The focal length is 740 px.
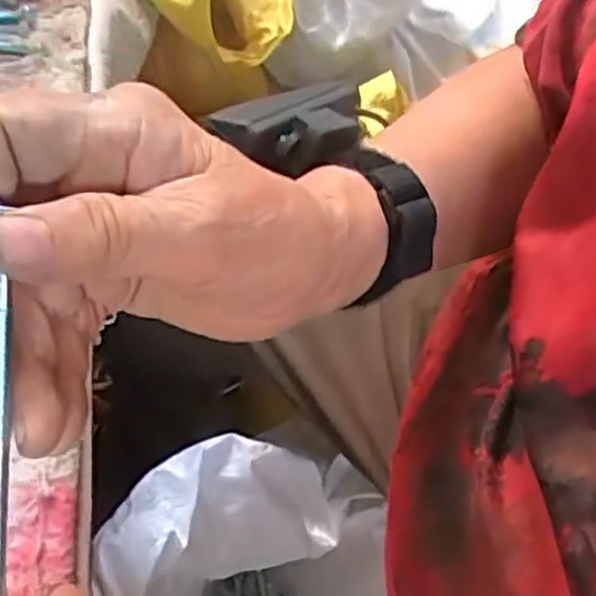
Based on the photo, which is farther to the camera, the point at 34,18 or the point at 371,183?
the point at 34,18

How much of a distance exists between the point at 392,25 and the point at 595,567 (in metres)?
0.68

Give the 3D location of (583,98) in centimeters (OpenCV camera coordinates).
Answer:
(9.1, -6.4, 23.8)

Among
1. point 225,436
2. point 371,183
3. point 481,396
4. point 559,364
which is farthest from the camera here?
point 225,436

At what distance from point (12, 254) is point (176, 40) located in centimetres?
52.1

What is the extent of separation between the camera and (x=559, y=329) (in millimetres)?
229

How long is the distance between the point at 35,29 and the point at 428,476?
43.3 cm

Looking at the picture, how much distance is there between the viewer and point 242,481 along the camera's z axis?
0.52 metres

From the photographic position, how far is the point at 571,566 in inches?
8.58

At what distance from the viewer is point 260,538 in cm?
53.7

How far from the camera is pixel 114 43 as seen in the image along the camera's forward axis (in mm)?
614

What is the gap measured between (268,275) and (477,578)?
154 millimetres

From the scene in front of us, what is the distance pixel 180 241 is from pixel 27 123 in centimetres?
5.2

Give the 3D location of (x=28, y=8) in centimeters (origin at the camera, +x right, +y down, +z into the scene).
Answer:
(-20.1, -21.6, 56.7)

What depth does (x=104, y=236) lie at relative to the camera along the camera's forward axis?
205mm

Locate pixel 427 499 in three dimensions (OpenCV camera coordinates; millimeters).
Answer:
(59, 92, 334)

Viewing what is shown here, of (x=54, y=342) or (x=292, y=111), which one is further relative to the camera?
(x=292, y=111)

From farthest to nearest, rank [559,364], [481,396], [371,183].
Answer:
[481,396]
[371,183]
[559,364]

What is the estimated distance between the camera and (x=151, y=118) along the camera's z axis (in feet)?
0.72

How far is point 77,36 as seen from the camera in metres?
0.55

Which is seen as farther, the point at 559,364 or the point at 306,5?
the point at 306,5

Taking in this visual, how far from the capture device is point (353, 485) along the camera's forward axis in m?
0.54

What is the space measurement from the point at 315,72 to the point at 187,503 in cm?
48.6
